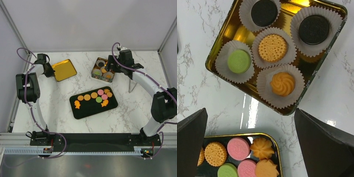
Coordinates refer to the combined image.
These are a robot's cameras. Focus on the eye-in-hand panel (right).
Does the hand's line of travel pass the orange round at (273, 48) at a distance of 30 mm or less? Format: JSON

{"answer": false}

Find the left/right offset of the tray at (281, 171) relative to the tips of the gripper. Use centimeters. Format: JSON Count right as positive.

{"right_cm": 5.0}

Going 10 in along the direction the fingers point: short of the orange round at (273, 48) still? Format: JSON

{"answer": false}

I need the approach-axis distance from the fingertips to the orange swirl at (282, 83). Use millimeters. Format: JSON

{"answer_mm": 106}

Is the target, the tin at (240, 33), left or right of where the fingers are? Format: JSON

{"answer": "left"}

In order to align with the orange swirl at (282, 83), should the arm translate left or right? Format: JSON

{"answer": "right"}

